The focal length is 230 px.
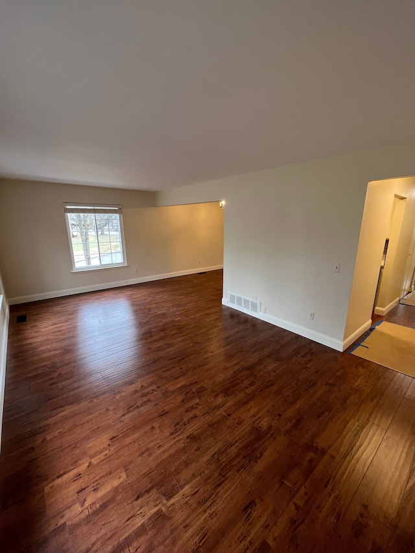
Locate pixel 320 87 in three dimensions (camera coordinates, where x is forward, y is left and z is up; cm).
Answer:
(130, -65, 109)

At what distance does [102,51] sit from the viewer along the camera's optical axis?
1.01 metres

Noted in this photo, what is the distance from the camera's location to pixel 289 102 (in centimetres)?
146

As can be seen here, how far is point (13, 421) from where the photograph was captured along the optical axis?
2.00 metres

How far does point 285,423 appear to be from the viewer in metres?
1.94

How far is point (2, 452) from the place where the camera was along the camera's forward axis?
1724 millimetres

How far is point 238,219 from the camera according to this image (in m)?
3.98

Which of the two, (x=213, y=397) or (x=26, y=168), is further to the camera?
(x=26, y=168)

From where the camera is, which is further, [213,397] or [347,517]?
[213,397]

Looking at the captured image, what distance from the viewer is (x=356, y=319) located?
3186 millimetres

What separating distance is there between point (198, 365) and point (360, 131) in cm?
285

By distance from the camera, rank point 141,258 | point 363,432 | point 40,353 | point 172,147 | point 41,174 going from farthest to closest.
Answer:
1. point 141,258
2. point 41,174
3. point 40,353
4. point 172,147
5. point 363,432

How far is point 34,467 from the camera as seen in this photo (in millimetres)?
1612

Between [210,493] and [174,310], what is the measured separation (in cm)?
314

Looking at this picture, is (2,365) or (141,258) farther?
(141,258)

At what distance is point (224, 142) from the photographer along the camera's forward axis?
2.21 metres

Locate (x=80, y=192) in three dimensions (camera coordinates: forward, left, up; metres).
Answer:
(5.02, 2.83, 1.88)

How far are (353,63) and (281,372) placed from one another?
263 centimetres

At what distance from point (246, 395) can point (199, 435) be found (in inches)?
24.9

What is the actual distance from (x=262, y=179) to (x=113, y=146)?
2168mm

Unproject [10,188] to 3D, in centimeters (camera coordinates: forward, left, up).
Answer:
(434, 380, 170)

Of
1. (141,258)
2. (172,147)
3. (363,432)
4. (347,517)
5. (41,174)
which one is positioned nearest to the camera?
(347,517)

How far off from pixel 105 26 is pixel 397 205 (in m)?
4.61
